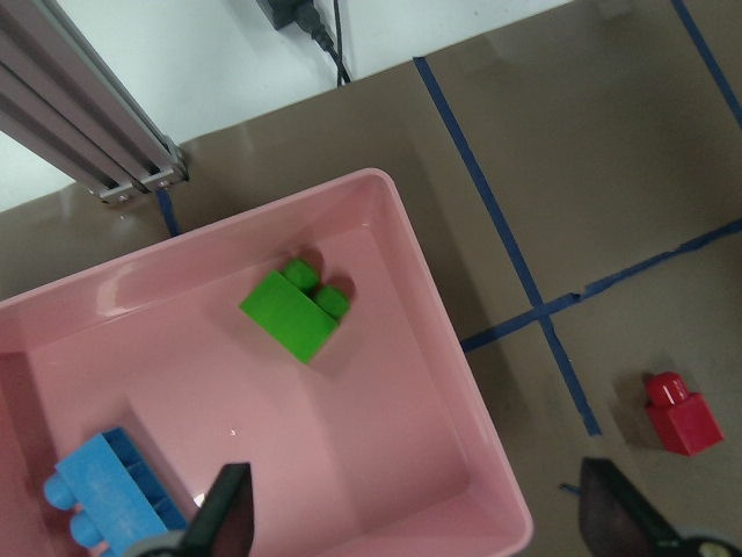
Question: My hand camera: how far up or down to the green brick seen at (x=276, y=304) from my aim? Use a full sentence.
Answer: The up/down move of the end effector in its own frame that lines it up with the green brick seen at (x=276, y=304) is 1.4 cm up.

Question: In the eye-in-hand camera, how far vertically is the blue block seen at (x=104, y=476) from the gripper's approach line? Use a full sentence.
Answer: The gripper's vertical error to the blue block seen at (x=104, y=476), expressed in its own frame, is 9.7 cm down.

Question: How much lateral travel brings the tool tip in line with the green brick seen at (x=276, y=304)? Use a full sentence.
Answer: Lining my fingers up with the green brick seen at (x=276, y=304) takes a sideways move of 8.2 cm left.

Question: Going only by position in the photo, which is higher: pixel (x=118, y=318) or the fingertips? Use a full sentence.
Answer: In the photo, pixel (x=118, y=318) appears higher than the fingertips.

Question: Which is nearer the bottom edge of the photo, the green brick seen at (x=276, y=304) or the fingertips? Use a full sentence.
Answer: The fingertips are closer to the bottom edge than the green brick seen at (x=276, y=304).

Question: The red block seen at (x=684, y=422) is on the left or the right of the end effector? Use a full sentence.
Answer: Aligning the TCP with the red block seen at (x=684, y=422) requires a shift to the right.

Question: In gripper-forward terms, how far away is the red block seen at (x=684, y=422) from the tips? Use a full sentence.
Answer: The red block seen at (x=684, y=422) lies ahead of the gripper tips, along the gripper axis, by 22.7 cm.

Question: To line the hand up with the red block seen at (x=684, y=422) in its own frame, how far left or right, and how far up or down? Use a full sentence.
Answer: The alignment correction needed for the red block seen at (x=684, y=422) in the end effector's frame is 21.5 cm right and 7.4 cm down.

